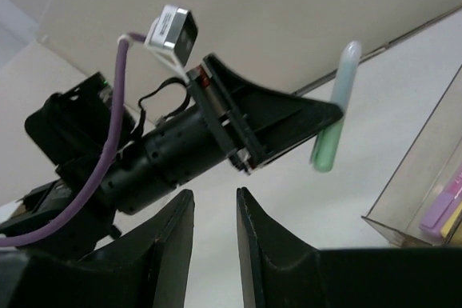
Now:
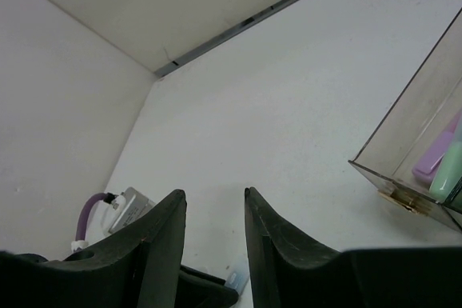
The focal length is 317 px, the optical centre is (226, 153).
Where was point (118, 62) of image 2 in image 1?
hidden
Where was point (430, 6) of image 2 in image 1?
[425, 92]
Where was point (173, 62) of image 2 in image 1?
hidden
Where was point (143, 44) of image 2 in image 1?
hidden
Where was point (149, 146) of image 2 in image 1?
hidden
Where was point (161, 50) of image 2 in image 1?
hidden
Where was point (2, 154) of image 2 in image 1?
hidden
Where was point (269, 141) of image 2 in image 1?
[295, 205]
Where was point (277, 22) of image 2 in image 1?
hidden
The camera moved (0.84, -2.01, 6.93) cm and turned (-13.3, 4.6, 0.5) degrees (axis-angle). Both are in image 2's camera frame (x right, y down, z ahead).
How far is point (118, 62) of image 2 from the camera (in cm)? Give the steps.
Same point in image 1: hidden, so can't triangulate
Estimated depth ≈ 91.4 cm
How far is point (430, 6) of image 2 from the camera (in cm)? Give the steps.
Same point in image 1: (425, 92)
Lens distortion: small
With the camera's turn undone = (425, 92) rotated by (13.3, -4.6, -0.5) degrees = (403, 14)
Disparity in x = 403 - 430 = -27 px
Pixels from centre = 403 - 226 = 177 px
Depth = (focal length × move right - pixels from centre × move ahead) / disparity = (317 × 0.84 - 177 × 6.93) / (-27) = (266.28 - 1226.61) / (-27) = -960.33 / (-27) = 35.6 cm
